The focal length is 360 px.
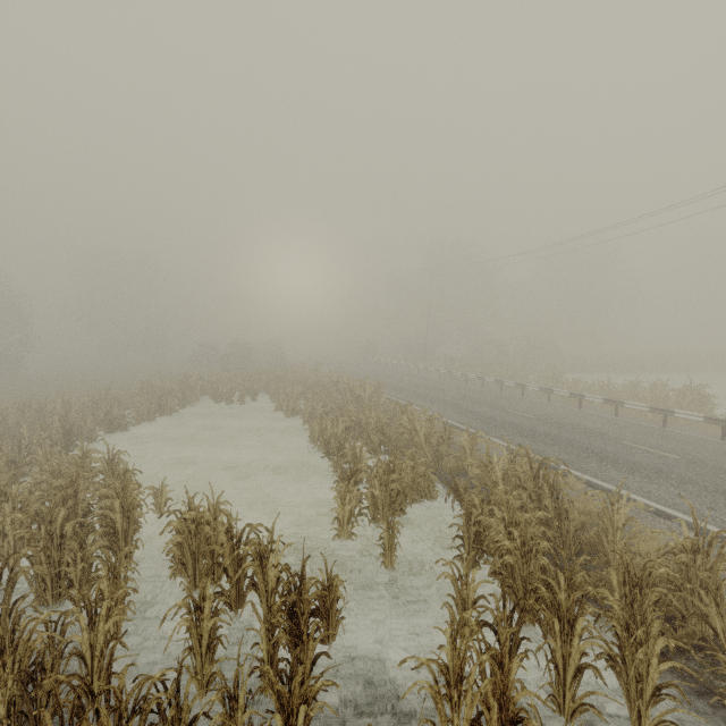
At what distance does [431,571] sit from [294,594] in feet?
12.2

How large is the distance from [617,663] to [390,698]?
2962mm

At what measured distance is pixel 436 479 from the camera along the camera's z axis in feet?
33.3

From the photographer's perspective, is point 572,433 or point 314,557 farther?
point 572,433

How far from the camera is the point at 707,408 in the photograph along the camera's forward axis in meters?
17.0

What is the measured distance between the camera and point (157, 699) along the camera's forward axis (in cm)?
368

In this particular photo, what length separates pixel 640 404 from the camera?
1614 centimetres

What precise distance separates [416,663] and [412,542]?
3388mm

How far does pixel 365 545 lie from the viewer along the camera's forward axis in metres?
8.71

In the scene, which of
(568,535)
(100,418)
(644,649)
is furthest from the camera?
(100,418)

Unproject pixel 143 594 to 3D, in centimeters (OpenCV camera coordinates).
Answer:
(-424, 448, 701)

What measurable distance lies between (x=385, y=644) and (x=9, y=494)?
342 inches

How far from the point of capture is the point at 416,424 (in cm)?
1196

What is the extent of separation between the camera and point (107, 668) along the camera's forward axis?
11.6 feet

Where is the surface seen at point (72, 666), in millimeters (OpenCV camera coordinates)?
(-4333, 4519, 5406)

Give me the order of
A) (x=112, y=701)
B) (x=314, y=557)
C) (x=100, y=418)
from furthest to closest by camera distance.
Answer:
(x=100, y=418)
(x=314, y=557)
(x=112, y=701)

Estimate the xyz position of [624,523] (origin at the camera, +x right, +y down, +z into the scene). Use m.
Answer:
(4.89, 3.00, 6.79)

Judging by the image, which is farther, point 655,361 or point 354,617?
point 655,361

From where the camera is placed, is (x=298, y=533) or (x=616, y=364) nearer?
(x=298, y=533)
